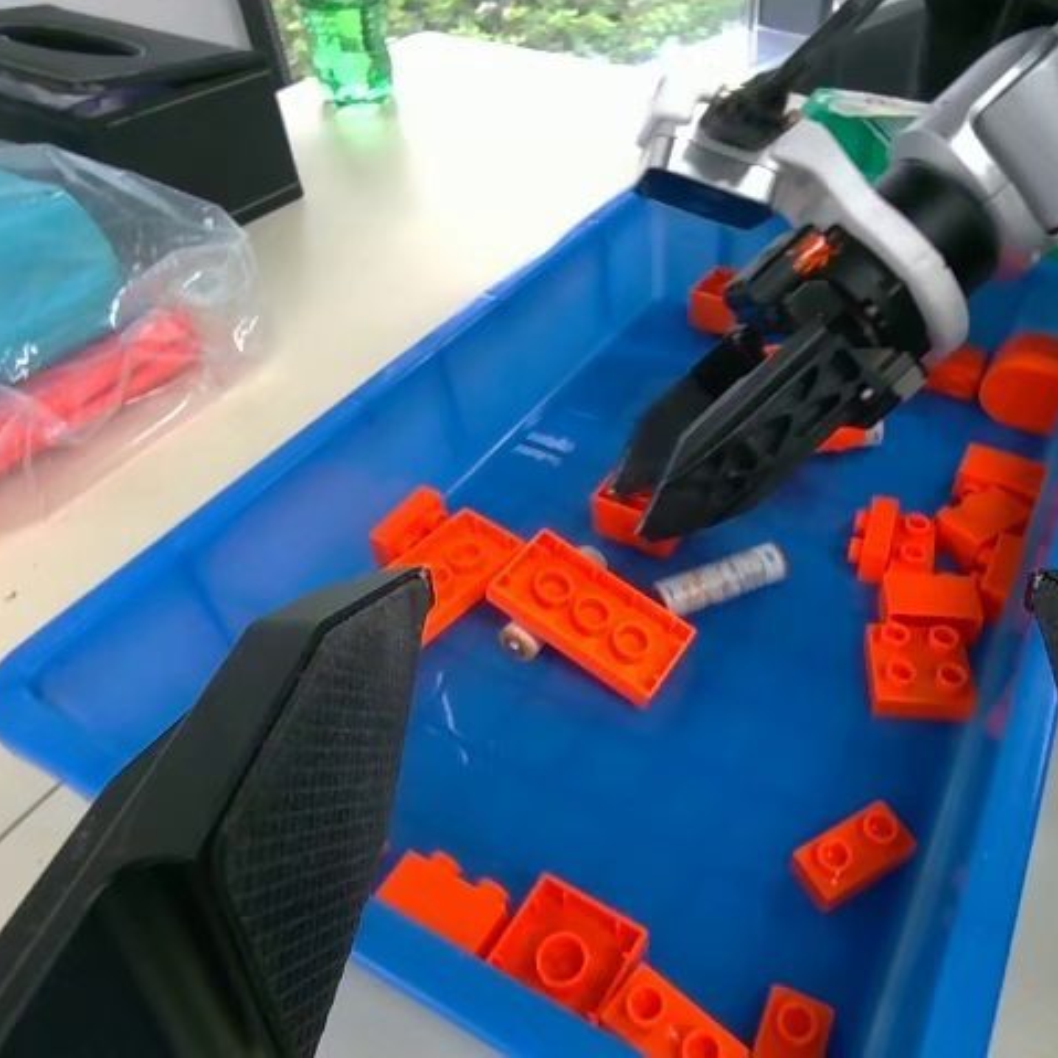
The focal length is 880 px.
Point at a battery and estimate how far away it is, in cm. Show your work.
Position in the image: (688, 593)
Edge pixels: (664, 601), (782, 559)
Span in pixels = √((782 - 664)² + (601 - 559)²) = 125 px
True span ≈ 4.3 cm
Distance = focal length · true span / span in pixels = 880 · 4.3 / 125 = 30.3 cm
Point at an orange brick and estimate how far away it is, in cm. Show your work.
Position in the image: (869, 842)
Edge pixels: (805, 886), (899, 823)
Span in pixels = √((899 - 805)² + (886 - 823)²) = 113 px
True span ≈ 2.9 cm
Distance = focal length · true span / span in pixels = 880 · 2.9 / 113 = 22.6 cm
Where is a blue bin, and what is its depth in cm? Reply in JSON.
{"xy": [674, 809], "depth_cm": 24.0}
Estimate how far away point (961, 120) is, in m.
0.25
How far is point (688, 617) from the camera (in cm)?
28.8
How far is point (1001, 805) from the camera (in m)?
0.18
